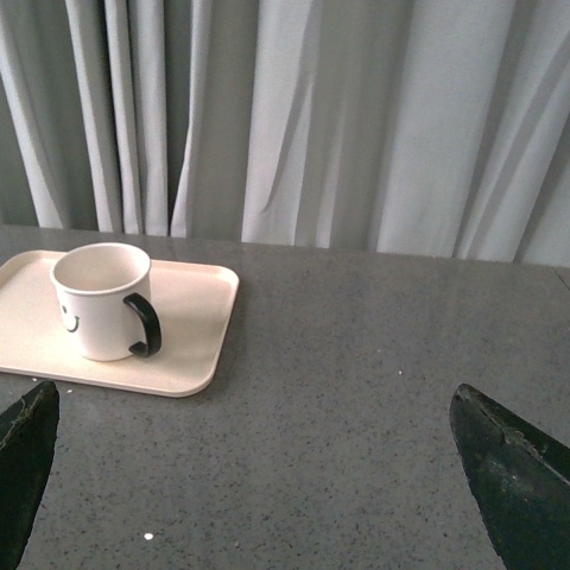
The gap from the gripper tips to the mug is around 41.4 cm.
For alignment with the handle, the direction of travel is left.
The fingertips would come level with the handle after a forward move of 27.4 cm.
